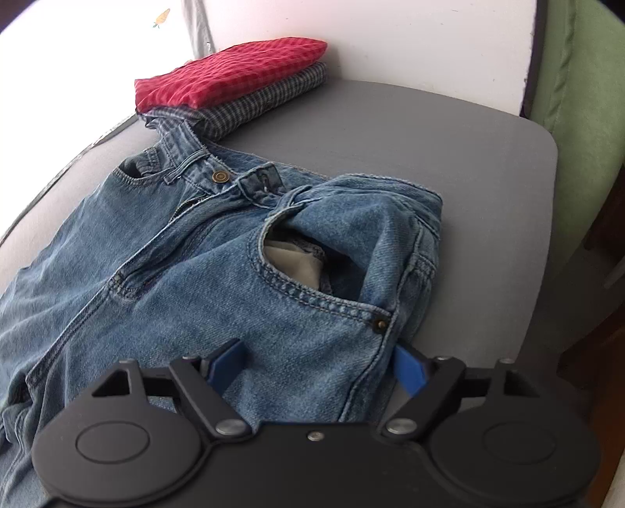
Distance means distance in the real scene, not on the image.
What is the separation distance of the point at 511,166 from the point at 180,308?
332mm

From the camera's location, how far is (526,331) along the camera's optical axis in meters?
0.16

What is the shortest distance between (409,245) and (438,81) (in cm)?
34.1

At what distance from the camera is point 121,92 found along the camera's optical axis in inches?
17.88

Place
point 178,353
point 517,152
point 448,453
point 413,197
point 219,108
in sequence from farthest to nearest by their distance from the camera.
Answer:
point 219,108 → point 517,152 → point 413,197 → point 178,353 → point 448,453

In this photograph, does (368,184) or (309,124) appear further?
(309,124)

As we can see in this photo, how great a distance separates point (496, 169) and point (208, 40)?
686 mm

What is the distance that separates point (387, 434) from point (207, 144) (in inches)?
14.11

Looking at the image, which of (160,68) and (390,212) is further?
(160,68)

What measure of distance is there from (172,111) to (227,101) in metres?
0.09

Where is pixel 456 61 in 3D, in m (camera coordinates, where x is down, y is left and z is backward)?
(-0.288, -0.190, -0.290)

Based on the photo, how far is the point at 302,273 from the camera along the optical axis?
0.15 m

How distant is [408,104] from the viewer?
1.102ft

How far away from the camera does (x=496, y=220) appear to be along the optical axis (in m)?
0.21

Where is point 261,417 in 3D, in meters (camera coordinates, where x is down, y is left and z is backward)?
(0.070, 0.028, -0.124)

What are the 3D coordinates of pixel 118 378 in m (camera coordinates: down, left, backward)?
(0.035, 0.065, -0.072)

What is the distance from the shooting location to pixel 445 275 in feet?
0.62

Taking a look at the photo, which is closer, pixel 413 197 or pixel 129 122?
pixel 413 197

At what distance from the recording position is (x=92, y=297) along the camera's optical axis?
17.0cm

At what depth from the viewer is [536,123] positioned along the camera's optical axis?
0.28 metres

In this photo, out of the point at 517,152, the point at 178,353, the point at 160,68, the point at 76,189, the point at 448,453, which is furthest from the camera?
the point at 160,68

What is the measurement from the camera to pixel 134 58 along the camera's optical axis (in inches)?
16.64

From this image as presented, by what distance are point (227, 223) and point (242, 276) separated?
0.164 feet
